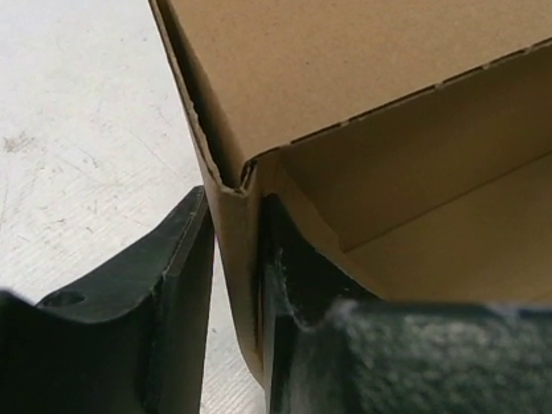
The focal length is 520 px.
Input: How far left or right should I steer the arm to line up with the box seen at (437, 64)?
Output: Probably 4.3 cm to the right.
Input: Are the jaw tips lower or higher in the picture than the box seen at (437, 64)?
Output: In the picture, the jaw tips appear lower than the box seen at (437, 64).
